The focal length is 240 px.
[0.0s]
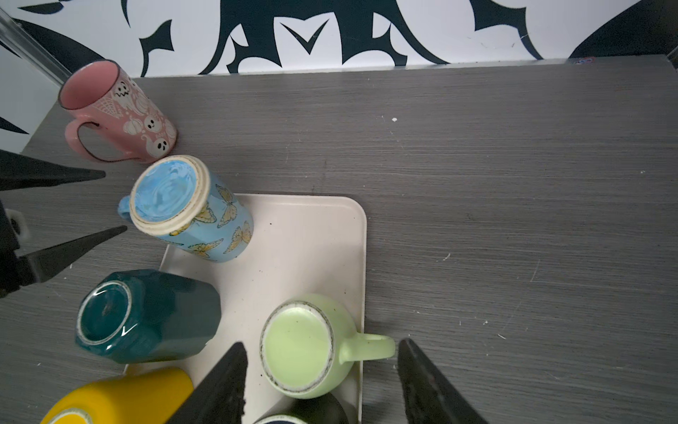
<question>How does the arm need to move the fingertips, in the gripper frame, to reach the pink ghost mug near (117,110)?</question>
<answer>28 centimeters to the left, then 6 centimeters up, then 29 centimeters forward</answer>
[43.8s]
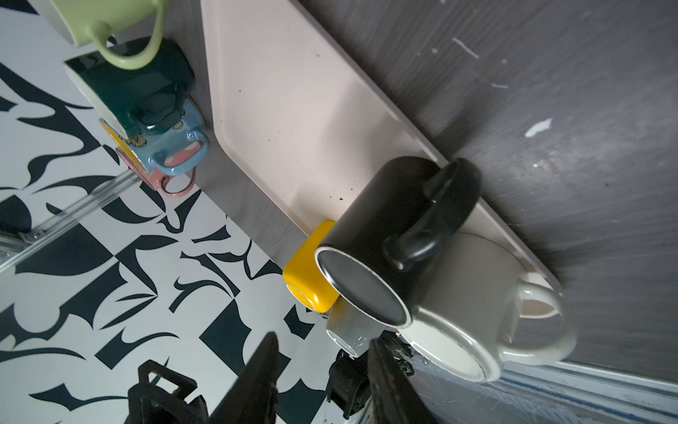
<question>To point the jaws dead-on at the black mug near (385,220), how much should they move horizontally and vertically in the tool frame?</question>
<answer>4 centimeters to the right, then 2 centimeters up</answer>
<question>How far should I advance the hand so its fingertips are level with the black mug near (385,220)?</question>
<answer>about 7 centimeters</answer>
